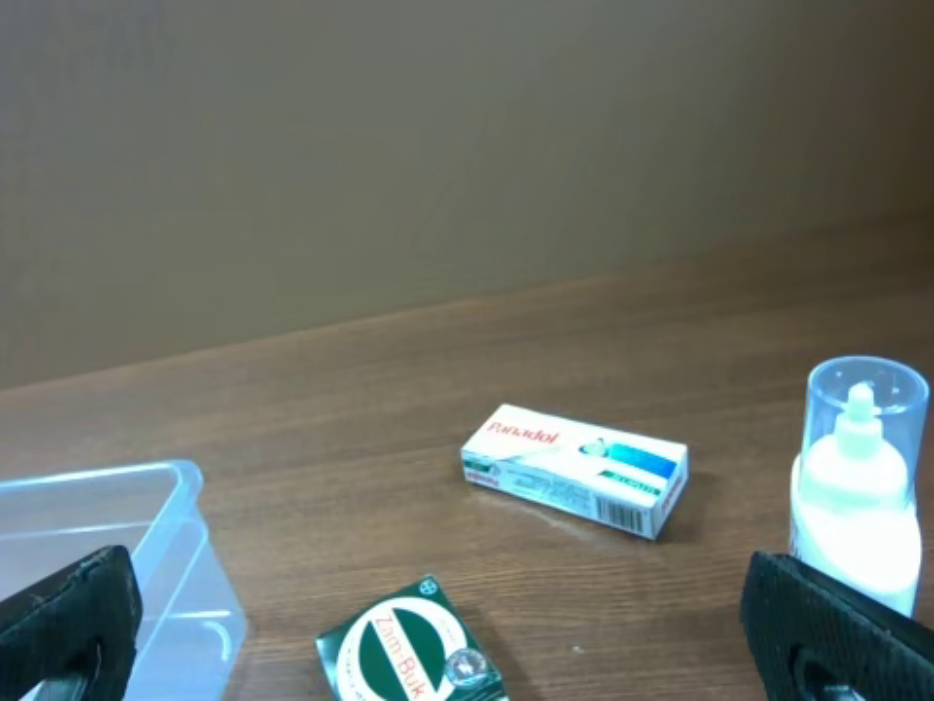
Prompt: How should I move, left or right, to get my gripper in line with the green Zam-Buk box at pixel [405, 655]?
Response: left

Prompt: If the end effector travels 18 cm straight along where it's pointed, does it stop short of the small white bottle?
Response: No

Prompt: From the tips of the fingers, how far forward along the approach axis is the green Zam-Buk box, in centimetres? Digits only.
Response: 11.3

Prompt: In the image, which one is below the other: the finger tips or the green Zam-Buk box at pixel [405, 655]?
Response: The green Zam-Buk box at pixel [405, 655]

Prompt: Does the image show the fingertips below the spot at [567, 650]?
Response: No

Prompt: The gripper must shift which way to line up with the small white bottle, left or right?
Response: right

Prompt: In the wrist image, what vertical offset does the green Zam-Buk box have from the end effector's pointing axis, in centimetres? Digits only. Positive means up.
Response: -15.3

